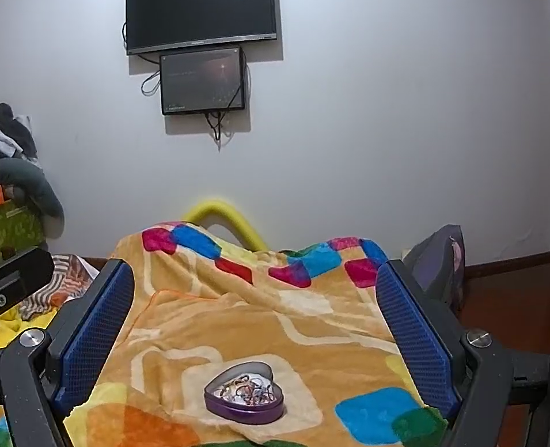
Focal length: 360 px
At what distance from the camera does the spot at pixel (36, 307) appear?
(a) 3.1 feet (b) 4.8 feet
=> (a)
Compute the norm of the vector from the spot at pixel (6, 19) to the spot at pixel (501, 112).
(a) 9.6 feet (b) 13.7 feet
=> (a)
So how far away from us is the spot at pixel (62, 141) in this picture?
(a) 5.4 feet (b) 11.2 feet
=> (a)
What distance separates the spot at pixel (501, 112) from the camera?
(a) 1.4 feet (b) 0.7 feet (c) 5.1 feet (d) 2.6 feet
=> (c)
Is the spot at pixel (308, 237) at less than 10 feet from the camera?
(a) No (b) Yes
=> (b)
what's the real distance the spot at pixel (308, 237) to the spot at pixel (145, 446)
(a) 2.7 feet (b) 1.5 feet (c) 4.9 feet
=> (c)
